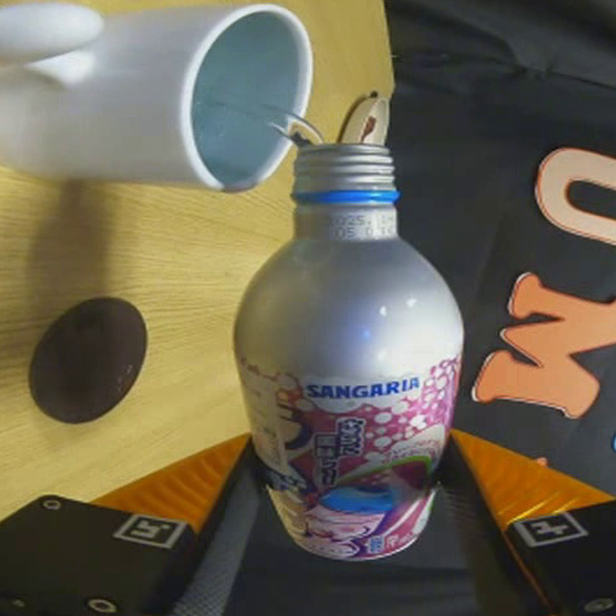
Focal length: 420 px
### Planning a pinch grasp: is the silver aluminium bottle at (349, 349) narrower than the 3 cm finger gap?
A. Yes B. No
B

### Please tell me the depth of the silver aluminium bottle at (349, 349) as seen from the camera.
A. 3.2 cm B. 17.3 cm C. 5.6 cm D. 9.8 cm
D

